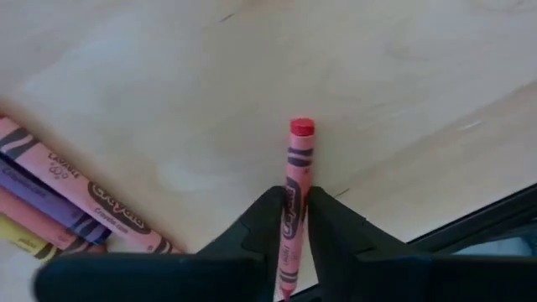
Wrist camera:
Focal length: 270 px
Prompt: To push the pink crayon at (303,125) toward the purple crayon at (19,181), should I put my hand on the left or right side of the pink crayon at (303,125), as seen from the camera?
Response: Right.

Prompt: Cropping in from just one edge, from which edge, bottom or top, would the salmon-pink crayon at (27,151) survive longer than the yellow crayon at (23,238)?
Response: Bottom.

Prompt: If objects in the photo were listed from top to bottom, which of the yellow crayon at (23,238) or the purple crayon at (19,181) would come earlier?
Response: The purple crayon.

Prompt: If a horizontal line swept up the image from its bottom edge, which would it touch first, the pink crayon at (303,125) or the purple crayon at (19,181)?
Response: The purple crayon.

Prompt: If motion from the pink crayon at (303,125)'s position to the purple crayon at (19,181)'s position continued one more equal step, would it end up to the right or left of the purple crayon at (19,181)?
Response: Left.

